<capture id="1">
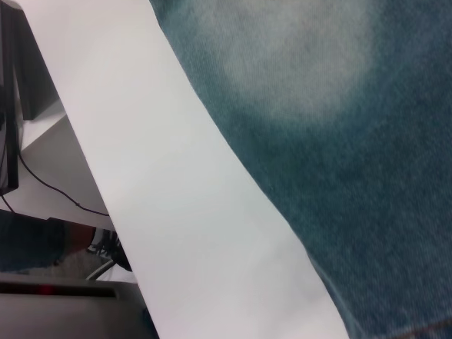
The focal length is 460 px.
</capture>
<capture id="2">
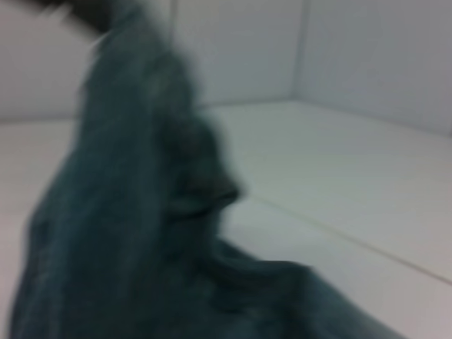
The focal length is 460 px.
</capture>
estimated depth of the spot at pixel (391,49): 1030 mm
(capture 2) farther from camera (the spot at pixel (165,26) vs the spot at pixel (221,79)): the spot at pixel (221,79)
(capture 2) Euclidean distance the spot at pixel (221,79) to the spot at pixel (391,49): 378 mm
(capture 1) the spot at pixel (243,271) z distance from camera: 241 mm
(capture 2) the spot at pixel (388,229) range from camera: 479 mm
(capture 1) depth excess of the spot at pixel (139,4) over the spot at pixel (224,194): 72 mm
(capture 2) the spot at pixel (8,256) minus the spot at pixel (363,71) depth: -724 mm
